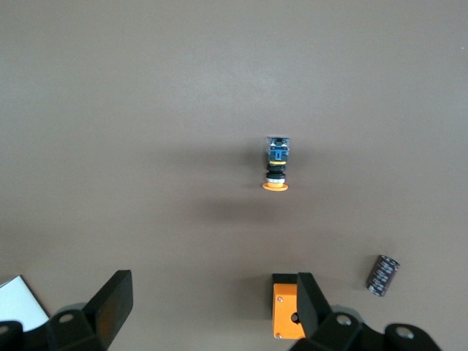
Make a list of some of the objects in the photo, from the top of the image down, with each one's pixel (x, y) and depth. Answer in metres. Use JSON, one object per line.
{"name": "black cylindrical capacitor", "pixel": [385, 268], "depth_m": 0.460}
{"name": "white box", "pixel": [17, 303], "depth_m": 0.484}

